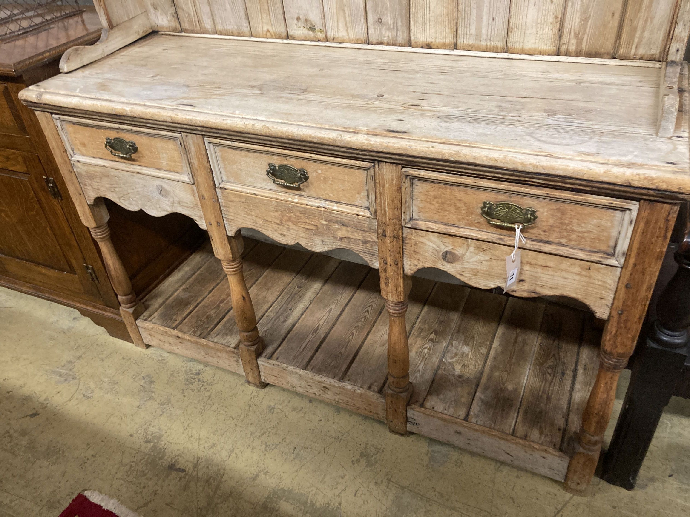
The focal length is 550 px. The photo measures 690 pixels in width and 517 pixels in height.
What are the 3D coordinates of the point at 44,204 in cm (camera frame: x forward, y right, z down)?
(199, -109, -19)

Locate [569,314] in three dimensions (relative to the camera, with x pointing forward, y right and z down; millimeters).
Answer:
(1995, 817, 205)

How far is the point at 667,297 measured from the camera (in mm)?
1312

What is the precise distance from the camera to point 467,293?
6.91ft

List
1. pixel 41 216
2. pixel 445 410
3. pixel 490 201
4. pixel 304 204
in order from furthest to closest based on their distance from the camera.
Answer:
pixel 41 216, pixel 445 410, pixel 304 204, pixel 490 201

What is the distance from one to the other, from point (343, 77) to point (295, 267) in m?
1.02

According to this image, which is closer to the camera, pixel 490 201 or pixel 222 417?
pixel 490 201

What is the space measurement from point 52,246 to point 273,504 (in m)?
1.30

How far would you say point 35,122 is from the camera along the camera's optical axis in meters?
1.75

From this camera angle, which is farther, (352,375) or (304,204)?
(352,375)

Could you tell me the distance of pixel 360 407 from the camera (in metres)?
1.83

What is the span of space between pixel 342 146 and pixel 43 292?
1756 millimetres

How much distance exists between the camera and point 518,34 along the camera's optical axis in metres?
1.49

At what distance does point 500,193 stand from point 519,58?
0.57 meters

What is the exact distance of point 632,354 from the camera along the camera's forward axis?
1.67 metres

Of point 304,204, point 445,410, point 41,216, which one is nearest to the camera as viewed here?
point 304,204

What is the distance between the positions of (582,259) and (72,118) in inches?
55.6

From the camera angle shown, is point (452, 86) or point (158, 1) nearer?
point (452, 86)

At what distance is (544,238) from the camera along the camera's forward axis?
1.17 m

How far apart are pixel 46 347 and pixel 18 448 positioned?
49 cm

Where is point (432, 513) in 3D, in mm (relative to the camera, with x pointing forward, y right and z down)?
(1596, 256, 743)

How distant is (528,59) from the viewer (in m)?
1.50

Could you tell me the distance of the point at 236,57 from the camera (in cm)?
169
